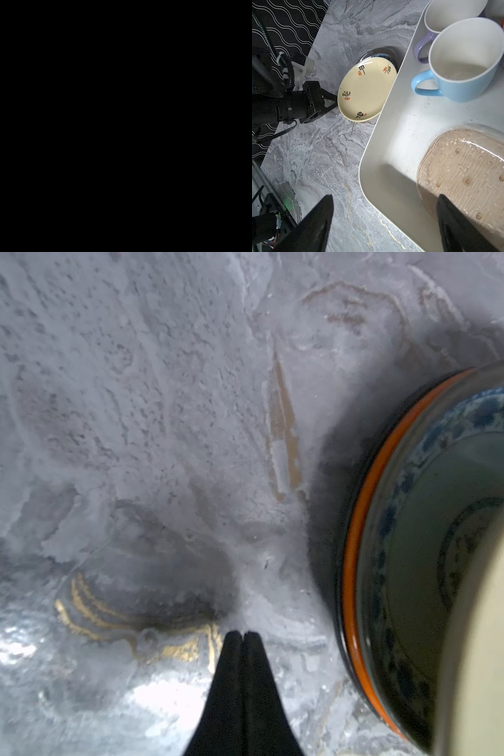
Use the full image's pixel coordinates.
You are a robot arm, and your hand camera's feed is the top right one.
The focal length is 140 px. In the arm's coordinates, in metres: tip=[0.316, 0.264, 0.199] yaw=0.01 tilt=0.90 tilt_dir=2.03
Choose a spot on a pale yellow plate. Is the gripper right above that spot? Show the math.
Pale yellow plate: pixel (366, 89)
Spot straight below the gripper: (432, 182)
Offset right in the picture ≈ -0.140 m
Offset up in the picture ≈ 0.206 m
Picture right, in the arm's axes = (cos(yaw), sin(yaw)) = (cos(0.01), sin(0.01)) = (1.000, 0.010)
Picture up, in the arm's axes = (-sin(yaw), cos(yaw)) = (-0.010, 1.000)
Move = offset right × picture right + offset up × picture up = -0.140 × (1.000, 0.010) + 0.206 × (-0.010, 1.000) = (-0.142, 0.205) m
Target = tip + move = (0.316, 0.264) + (-0.142, 0.205) = (0.174, 0.469) m
Distance to move = √((-0.142)² + 0.205²) = 0.249 m
Lined up (within 0.02 m)? 0.249 ≥ 0.02, so no
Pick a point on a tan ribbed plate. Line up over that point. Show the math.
Tan ribbed plate: pixel (479, 172)
Spot straight below the gripper: (432, 182)
Offset right in the picture ≈ 0.074 m
Offset up in the picture ≈ 0.016 m
Picture right, in the arm's axes = (cos(yaw), sin(yaw)) = (cos(0.01), sin(0.01)) = (1.000, 0.010)
Picture up, in the arm's axes = (-sin(yaw), cos(yaw)) = (-0.010, 1.000)
Move = offset right × picture right + offset up × picture up = 0.074 × (1.000, 0.010) + 0.016 × (-0.010, 1.000) = (0.074, 0.017) m
Target = tip + move = (0.316, 0.264) + (0.074, 0.017) = (0.390, 0.281) m
Distance to move = √(0.074² + 0.017²) = 0.076 m
Lined up to begin with (within 0.02 m)? 0.076 ≥ 0.02, so no
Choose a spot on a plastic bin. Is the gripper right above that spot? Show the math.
Plastic bin: pixel (386, 135)
Spot straight below the gripper: (432, 182)
Offset right in the picture ≈ -0.072 m
Offset up in the picture ≈ 0.082 m
Picture right, in the arm's axes = (cos(yaw), sin(yaw)) = (cos(0.01), sin(0.01)) = (1.000, 0.010)
Picture up, in the arm's axes = (-sin(yaw), cos(yaw)) = (-0.010, 1.000)
Move = offset right × picture right + offset up × picture up = -0.072 × (1.000, 0.010) + 0.082 × (-0.010, 1.000) = (-0.073, 0.081) m
Target = tip + move = (0.316, 0.264) + (-0.073, 0.081) = (0.243, 0.345) m
Distance to move = √((-0.073)² + 0.081²) = 0.109 m
Lined up (within 0.02 m)? 0.109 ≥ 0.02, so no
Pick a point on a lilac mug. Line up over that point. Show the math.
Lilac mug: pixel (421, 45)
Spot straight below the gripper: (432, 182)
Offset right in the picture ≈ 0.018 m, after correcting for the viewing angle (in raw pixels, the point is left of the landing spot)
Offset up in the picture ≈ 0.211 m
Picture right, in the arm's axes = (cos(yaw), sin(yaw)) = (cos(0.01), sin(0.01)) = (1.000, 0.010)
Picture up, in the arm's axes = (-sin(yaw), cos(yaw)) = (-0.010, 1.000)
Move = offset right × picture right + offset up × picture up = 0.018 × (1.000, 0.010) + 0.211 × (-0.010, 1.000) = (0.016, 0.211) m
Target = tip + move = (0.316, 0.264) + (0.016, 0.211) = (0.332, 0.475) m
Distance to move = √(0.016² + 0.211²) = 0.212 m
Lined up to begin with (within 0.02 m)? 0.212 ≥ 0.02, so no
